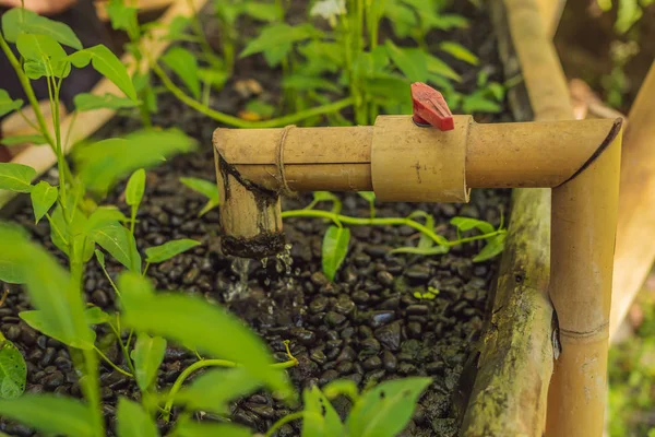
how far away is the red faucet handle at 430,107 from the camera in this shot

44.9in

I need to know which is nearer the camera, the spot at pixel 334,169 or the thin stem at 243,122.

the spot at pixel 334,169

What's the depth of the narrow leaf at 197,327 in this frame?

31.3in

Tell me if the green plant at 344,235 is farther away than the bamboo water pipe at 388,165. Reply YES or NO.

YES

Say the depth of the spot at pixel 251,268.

55.7in

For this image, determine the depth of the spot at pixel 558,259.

46.4in

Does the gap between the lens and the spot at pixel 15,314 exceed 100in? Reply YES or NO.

NO

